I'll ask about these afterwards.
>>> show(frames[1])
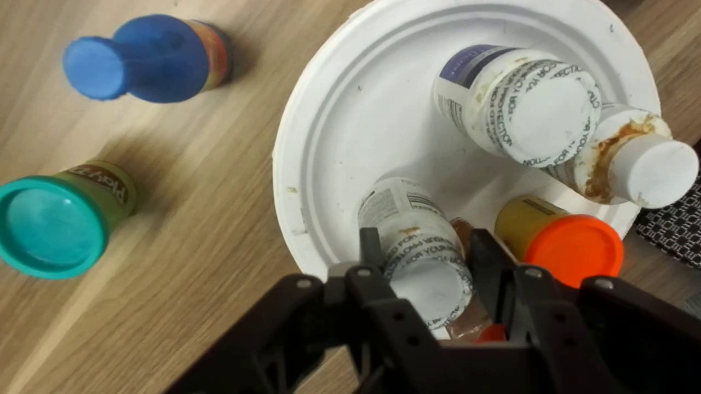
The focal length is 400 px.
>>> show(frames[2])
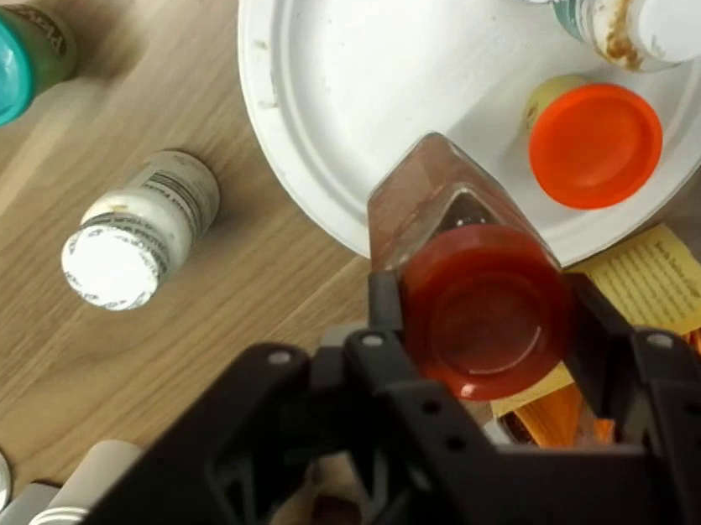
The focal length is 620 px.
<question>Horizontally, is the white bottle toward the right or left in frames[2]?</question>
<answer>left</answer>
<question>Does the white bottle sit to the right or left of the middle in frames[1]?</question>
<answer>right</answer>
